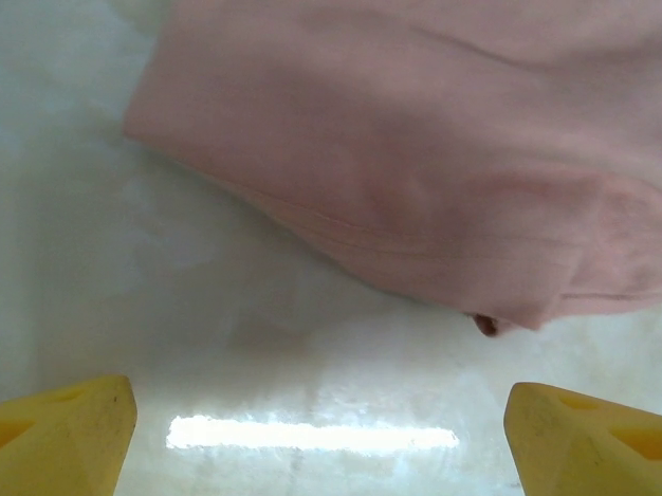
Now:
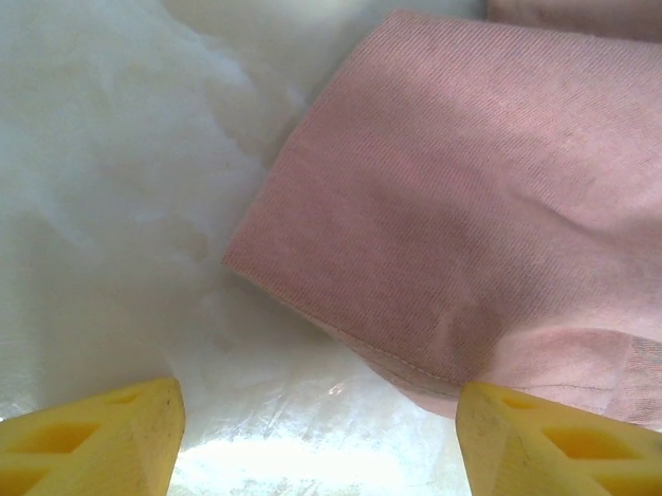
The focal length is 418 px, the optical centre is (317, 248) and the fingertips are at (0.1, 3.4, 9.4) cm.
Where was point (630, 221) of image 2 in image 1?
[573, 53]
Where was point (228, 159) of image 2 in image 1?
[129, 44]
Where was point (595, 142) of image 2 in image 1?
out of view
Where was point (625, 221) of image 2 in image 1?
[566, 53]
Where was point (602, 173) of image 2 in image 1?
[528, 2]
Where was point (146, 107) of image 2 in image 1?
out of view
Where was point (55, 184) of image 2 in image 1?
out of view
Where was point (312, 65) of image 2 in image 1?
out of view
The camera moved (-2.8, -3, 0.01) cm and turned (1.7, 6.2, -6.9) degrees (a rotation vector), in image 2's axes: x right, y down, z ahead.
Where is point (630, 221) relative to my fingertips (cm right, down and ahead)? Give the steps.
Same point in image 1: (573, 53)
Lens distortion: small
Corrected for the turn = (573, 53) rotated by (-1.7, -6.2, 6.9) degrees = (531, 106)
Parallax in y = 106 − 221 = -115 px
Pixels from centre = 106 − 248 = -142 px
Depth = (focal length × move down − pixels from centre × move ahead) ÷ parallax = (418 × (-3) − (-142) × 0.01) ÷ (-115) = (-1254 − (-1.42)) ÷ (-115) = -1252.58 ÷ (-115) = 10.9 cm
Right of the camera = (x − centre x) × depth ÷ focal length = (630 − 317) × 10.9 ÷ 418 = 8.2 cm
Down from the camera = (y − centre y) × depth ÷ focal length = (221 − 248) × 10.9 ÷ 418 = -0.7 cm
From the fingertips = (right, down, depth) − fingertips = (8.2, -0.7, 10.9) − (0.1, 3.4, 9.4) = (8.1, -4.1, 1.5) cm
Would closing now pinch that exact spot? no
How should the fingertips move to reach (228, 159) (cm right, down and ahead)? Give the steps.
Same point in image 1: (129, 44)
Lens distortion: small
Corrected for the turn = (129, 44) rotated by (-1.7, -6.2, 6.9) degrees = (102, 24)
Parallax in y = 24 − 159 = -135 px
Pixels from centre = 24 − 248 = -224 px
Depth = (focal length × move down − pixels from centre × move ahead) ÷ parallax = (418 × (-3) − (-224) × 0.01) ÷ (-135) = (-1254 − (-2.24)) ÷ (-135) = -1251.76 ÷ (-135) = 9.3 cm
Right of the camera = (x − centre x) × depth ÷ focal length = (228 − 317) × 9.3 ÷ 418 = -2.0 cm
Down from the camera = (y − centre y) × depth ÷ focal length = (159 − 248) × 9.3 ÷ 418 = -2.0 cm
From the fingertips = (right, down, depth) − fingertips = (-2.0, -2.0, 9.3) − (0.1, 3.4, 9.4) = (-2.1, -5.4, -0.1) cm
Would closing now pinch that exact spot? no
